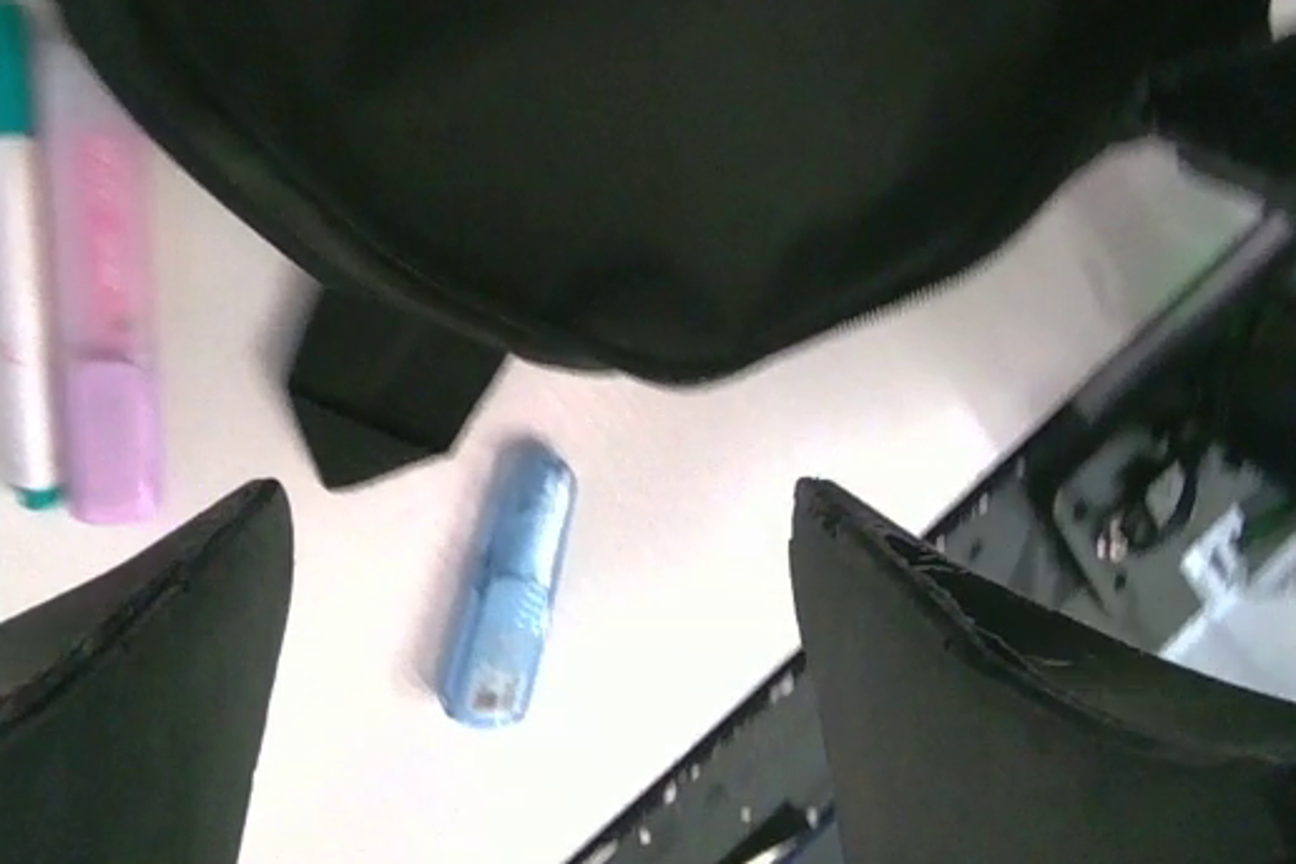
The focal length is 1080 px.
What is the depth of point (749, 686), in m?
0.371
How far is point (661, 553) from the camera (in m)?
0.346
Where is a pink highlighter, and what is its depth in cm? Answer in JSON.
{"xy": [104, 317], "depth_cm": 26.2}
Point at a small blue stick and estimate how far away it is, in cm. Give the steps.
Position in the image: (513, 581)
Edge pixels: (473, 727), (546, 445)
Size in the image = √((546 - 473)² + (727 - 445)²) = 291 px
Physical size ≈ 8.8 cm
Distance from the camera = focal length · physical size / size in the image = 1080 · 8.8 / 291 = 32.7 cm
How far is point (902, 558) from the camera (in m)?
0.110
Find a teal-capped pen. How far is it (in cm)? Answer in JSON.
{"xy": [11, 242], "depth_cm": 25.5}
